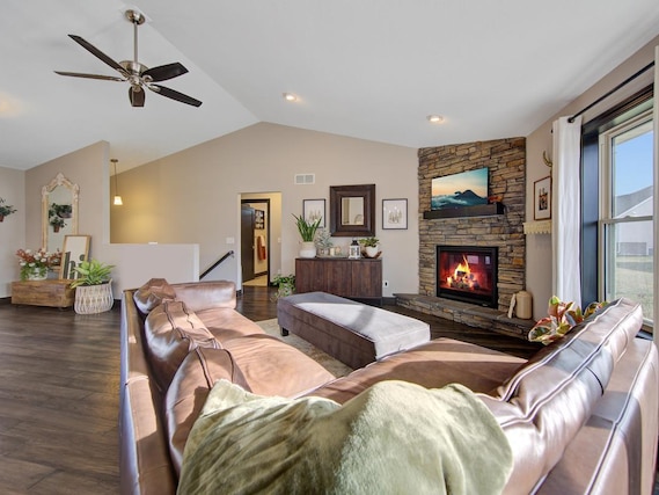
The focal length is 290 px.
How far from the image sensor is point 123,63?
2.79 metres

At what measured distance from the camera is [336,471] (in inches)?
14.6

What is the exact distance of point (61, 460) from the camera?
5.11 ft

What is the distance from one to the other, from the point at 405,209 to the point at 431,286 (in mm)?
1385

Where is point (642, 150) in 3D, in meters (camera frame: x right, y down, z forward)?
(2.45, -0.76, 2.27)

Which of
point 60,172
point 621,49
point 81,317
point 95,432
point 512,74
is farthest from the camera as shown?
point 60,172

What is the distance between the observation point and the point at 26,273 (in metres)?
5.15

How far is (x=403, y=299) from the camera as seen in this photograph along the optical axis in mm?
4873

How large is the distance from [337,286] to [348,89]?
3.01 m

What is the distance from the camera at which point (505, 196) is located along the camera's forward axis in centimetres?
387

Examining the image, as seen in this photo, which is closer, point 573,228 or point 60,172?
point 573,228

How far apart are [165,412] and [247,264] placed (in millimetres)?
6596

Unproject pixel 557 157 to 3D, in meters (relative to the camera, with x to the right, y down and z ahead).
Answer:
(2.16, -0.86, 2.76)

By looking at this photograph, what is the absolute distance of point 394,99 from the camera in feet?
11.5

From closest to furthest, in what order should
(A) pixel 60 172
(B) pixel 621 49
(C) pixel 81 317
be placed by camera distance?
1. (B) pixel 621 49
2. (C) pixel 81 317
3. (A) pixel 60 172

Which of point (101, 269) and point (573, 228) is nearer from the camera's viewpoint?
point (573, 228)

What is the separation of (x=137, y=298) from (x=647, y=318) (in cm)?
380

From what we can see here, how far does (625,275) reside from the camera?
2454 mm

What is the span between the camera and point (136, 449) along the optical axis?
69cm

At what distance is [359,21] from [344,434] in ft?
9.35

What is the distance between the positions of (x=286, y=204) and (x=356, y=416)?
5.50 metres

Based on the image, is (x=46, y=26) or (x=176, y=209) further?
(x=176, y=209)

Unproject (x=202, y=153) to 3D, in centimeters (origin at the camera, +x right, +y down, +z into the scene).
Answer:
(-265, -196, 618)
